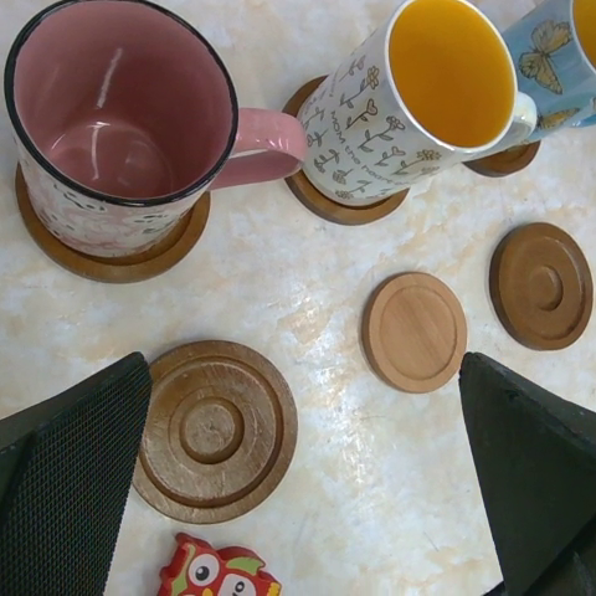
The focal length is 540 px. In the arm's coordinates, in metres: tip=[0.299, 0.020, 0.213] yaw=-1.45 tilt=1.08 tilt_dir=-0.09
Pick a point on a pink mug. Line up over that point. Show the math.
Pink mug: pixel (132, 127)
Spot straight below the gripper: (187, 378)
Offset right in the picture ≈ -0.042 m
Offset up in the picture ≈ 0.144 m
Picture right, in the arm's axes = (cos(yaw), sin(yaw)) = (cos(-1.45), sin(-1.45)) = (0.121, -0.993)
Picture up, in the arm's axes = (-sin(yaw), cos(yaw)) = (0.993, 0.121)
Move = offset right × picture right + offset up × picture up = -0.042 × (0.121, -0.993) + 0.144 × (0.993, 0.121) = (0.138, 0.059) m
New position = tip + move = (0.299, 0.020) + (0.138, 0.059) = (0.437, 0.079) m
Distance to move = √(0.138² + 0.059²) = 0.150 m
Lined up before the move (within 0.02 m)? 0.150 ≥ 0.02, so no
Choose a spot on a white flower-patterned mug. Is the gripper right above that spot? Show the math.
White flower-patterned mug: pixel (385, 149)
Spot straight below the gripper: (187, 378)
Offset right in the picture ≈ 0.086 m
Offset up in the picture ≈ 0.122 m
Picture right, in the arm's axes = (cos(yaw), sin(yaw)) = (cos(-1.45), sin(-1.45)) = (0.121, -0.993)
Picture up, in the arm's axes = (-sin(yaw), cos(yaw)) = (0.993, 0.121)
Move = offset right × picture right + offset up × picture up = 0.086 × (0.121, -0.993) + 0.122 × (0.993, 0.121) = (0.132, -0.071) m
New position = tip + move = (0.299, 0.020) + (0.132, -0.071) = (0.431, -0.051) m
Distance to move = √(0.132² + (-0.071)²) = 0.150 m
Lined up (within 0.02 m)? 0.150 ≥ 0.02, so no
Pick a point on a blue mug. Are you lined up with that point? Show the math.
Blue mug: pixel (575, 73)
Spot straight below the gripper: (187, 378)
Offset right in the picture ≈ 0.218 m
Offset up in the picture ≈ 0.192 m
Picture right, in the arm's axes = (cos(yaw), sin(yaw)) = (cos(-1.45), sin(-1.45)) = (0.121, -0.993)
Picture up, in the arm's axes = (-sin(yaw), cos(yaw)) = (0.993, 0.121)
Move = offset right × picture right + offset up × picture up = 0.218 × (0.121, -0.993) + 0.192 × (0.993, 0.121) = (0.217, -0.193) m
New position = tip + move = (0.299, 0.020) + (0.217, -0.193) = (0.516, -0.173) m
Distance to move = √(0.217² + (-0.193)²) = 0.290 m
Lined up (within 0.02 m)? 0.290 ≥ 0.02, so no
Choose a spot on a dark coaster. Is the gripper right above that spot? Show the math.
Dark coaster: pixel (538, 267)
Spot straight below the gripper: (187, 378)
Offset right in the picture ≈ 0.293 m
Offset up in the picture ≈ 0.096 m
Picture right, in the arm's axes = (cos(yaw), sin(yaw)) = (cos(-1.45), sin(-1.45)) = (0.121, -0.993)
Picture up, in the arm's axes = (-sin(yaw), cos(yaw)) = (0.993, 0.121)
Move = offset right × picture right + offset up × picture up = 0.293 × (0.121, -0.993) + 0.096 × (0.993, 0.121) = (0.131, -0.279) m
New position = tip + move = (0.299, 0.020) + (0.131, -0.279) = (0.430, -0.259) m
Distance to move = √(0.131² + (-0.279)²) = 0.308 m
Lined up (within 0.02 m)? 0.308 ≥ 0.02, so no
